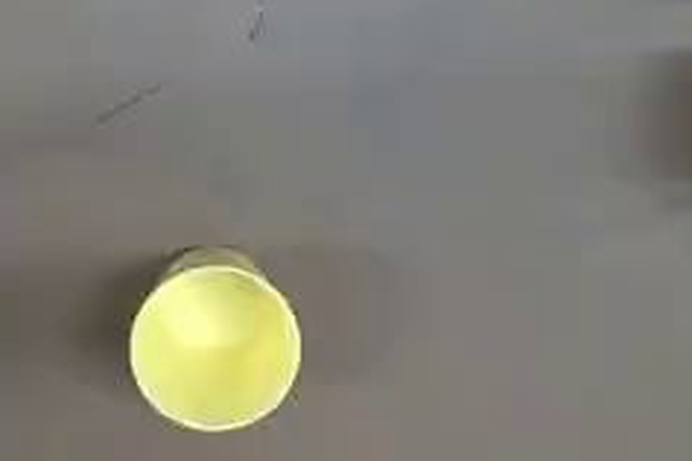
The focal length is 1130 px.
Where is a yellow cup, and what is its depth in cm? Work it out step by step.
Pixel: (214, 345)
Opposite edges: (153, 407), (273, 287)
Size in pixels = √((273 - 153)² + (407 - 287)²) = 170 px
Physical size ≈ 7.7 cm
Depth = focal length · physical size / size in pixels = 1130 · 7.7 / 170 = 51.2 cm
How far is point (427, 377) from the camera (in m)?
0.592
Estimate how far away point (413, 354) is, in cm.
59.1
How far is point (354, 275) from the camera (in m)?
0.586
